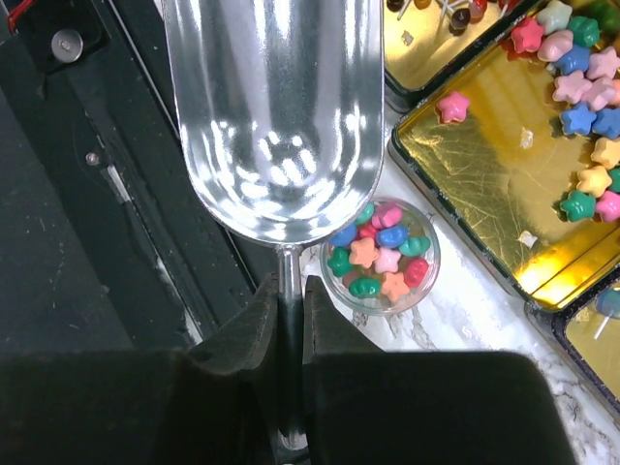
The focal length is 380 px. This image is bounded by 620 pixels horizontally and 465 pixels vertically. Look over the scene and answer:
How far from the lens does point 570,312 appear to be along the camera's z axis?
0.829 ft

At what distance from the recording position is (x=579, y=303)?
25.1 cm

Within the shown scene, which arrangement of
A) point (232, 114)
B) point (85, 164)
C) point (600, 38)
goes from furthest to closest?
1. point (85, 164)
2. point (600, 38)
3. point (232, 114)

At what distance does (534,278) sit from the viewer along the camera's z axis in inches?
11.82

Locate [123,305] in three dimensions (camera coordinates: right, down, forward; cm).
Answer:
(-17.2, 6.5, 34.5)

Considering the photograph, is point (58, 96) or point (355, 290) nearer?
point (355, 290)

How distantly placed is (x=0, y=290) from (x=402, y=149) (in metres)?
0.389

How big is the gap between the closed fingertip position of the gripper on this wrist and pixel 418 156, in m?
0.200

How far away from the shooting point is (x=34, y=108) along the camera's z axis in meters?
0.347

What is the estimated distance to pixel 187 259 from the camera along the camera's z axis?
0.339m

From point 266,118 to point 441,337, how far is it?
0.880 ft

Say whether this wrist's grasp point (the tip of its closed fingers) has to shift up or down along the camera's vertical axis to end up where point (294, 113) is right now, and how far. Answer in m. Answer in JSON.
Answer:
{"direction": "up", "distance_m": 0.054}

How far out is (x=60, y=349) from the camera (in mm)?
354

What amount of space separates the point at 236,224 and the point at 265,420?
6.3 centimetres

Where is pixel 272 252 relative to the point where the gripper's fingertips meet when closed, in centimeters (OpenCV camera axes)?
(-2.9, -0.4, 18.3)

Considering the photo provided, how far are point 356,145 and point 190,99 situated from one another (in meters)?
0.049

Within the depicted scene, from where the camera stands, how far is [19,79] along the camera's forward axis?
347 millimetres

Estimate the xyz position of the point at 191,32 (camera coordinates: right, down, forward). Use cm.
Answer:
(-3.3, -5.4, 10.1)

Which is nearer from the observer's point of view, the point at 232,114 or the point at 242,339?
the point at 242,339

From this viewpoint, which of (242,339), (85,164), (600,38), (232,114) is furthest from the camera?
(85,164)

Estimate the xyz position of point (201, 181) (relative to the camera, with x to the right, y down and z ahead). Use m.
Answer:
(-0.032, -0.015, 0.110)

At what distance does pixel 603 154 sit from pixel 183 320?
0.361m

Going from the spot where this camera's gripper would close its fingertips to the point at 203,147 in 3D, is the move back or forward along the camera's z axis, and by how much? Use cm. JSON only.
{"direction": "back", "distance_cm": 4.1}

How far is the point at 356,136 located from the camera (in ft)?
0.367

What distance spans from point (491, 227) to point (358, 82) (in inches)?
9.27

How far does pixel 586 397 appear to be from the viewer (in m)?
0.305

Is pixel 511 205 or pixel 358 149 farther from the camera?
pixel 511 205
